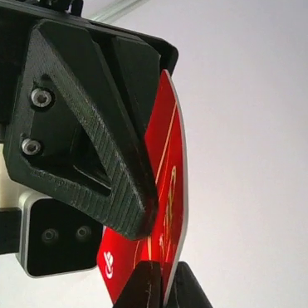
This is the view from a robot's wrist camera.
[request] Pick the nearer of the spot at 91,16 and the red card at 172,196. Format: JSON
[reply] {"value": "red card at 172,196"}
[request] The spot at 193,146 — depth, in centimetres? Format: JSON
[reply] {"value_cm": 74.0}
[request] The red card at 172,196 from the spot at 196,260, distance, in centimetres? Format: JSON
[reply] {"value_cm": 60.0}
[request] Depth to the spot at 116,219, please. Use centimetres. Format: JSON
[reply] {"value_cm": 10.8}
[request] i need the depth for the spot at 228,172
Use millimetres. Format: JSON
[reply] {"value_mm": 694}
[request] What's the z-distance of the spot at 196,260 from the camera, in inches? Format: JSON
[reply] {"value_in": 26.1}
